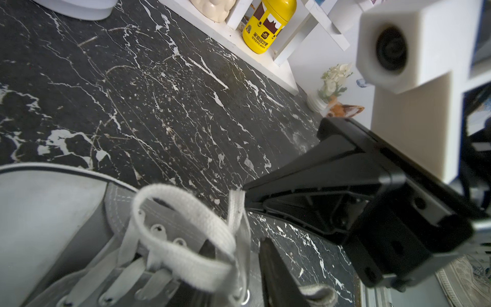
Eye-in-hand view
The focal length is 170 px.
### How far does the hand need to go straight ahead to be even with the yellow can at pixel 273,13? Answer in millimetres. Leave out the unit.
368

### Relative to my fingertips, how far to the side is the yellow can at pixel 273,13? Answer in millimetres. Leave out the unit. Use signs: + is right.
+69

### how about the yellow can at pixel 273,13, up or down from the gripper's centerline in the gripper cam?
up

